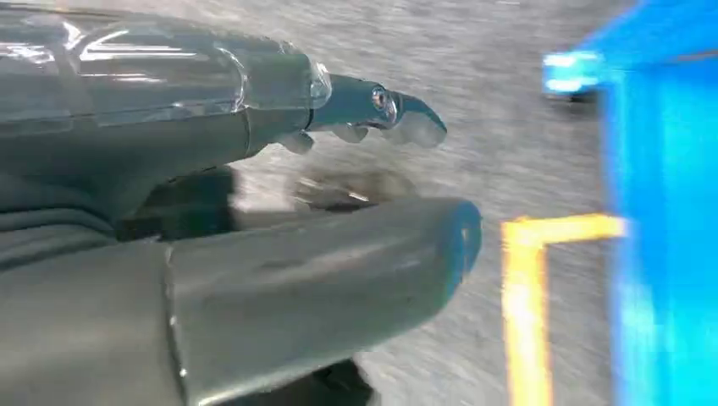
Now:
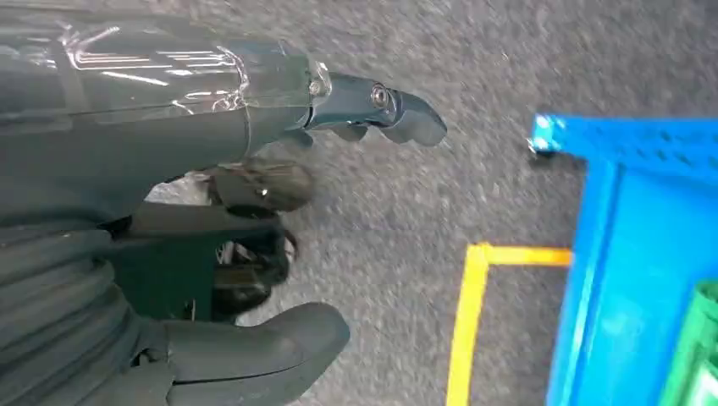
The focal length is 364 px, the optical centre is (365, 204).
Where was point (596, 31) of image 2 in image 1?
out of view
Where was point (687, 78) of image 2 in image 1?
out of view
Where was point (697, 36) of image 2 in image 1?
out of view
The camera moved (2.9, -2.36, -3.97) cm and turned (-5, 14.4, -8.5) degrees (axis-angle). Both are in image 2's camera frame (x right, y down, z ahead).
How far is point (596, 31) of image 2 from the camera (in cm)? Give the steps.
In image 1: out of view, so can't triangulate
Depth ~ 53.7 cm
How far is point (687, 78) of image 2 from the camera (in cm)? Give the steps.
In image 1: out of view, so can't triangulate
Depth ~ 55.6 cm
